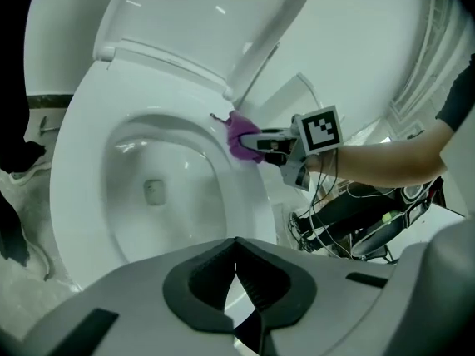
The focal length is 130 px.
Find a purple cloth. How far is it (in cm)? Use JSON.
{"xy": [239, 126], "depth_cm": 24.4}
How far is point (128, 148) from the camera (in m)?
0.285
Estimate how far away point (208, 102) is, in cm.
30.1
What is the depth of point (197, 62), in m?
0.272
